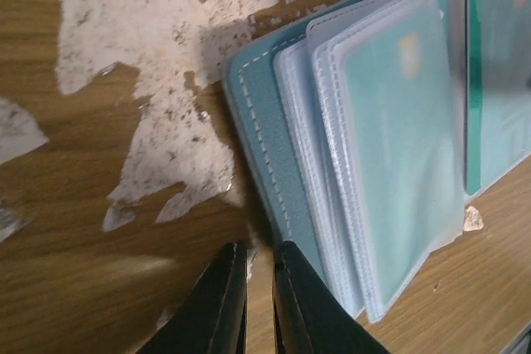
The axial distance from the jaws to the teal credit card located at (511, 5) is 6 cm.
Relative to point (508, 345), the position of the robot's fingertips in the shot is higher.
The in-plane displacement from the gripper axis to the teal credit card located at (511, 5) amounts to 9 cm right and 6 cm up.
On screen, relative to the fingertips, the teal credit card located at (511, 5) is higher.
